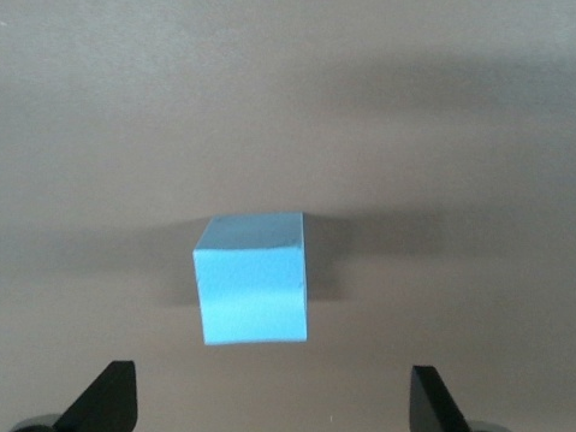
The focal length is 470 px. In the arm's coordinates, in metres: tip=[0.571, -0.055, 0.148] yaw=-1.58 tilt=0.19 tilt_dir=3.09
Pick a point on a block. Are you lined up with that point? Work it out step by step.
Block: at (253, 278)
Spot straight below the gripper: (284, 283)
Offset right in the image: about -0.017 m
Offset up in the image: about 0.003 m
Image right, in the arm's axes = (cos(yaw), sin(yaw)) = (cos(-1.58), sin(-1.58)) = (-0.009, -1.000)
Image up, in the arm's axes = (-sin(yaw), cos(yaw)) = (1.000, -0.009)
Move = offset right * image right + offset up * image up = -0.017 * (-0.009, -1.000) + 0.003 * (1.000, -0.009) = (0.003, 0.017) m
Target = tip + move = (0.571, -0.055) + (0.003, 0.017) = (0.574, -0.038) m
Distance to move = sqrt(0.003^2 + 0.017^2) = 0.017 m
Lined up (within 0.02 m)? 0.017 < 0.02, so yes
